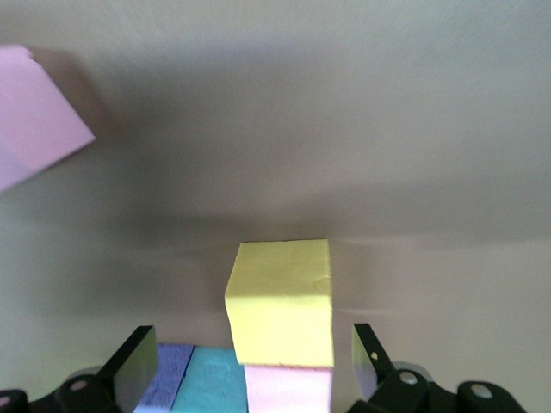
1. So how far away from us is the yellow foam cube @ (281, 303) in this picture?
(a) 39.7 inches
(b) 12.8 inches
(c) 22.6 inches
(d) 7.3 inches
d
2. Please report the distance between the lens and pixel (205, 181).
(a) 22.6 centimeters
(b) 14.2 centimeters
a
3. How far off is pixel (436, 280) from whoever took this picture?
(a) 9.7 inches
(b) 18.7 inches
a
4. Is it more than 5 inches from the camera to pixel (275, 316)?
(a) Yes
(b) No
a
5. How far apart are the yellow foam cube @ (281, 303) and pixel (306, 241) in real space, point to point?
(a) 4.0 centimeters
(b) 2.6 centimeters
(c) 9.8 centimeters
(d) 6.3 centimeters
d
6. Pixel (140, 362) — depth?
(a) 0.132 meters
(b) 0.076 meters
a
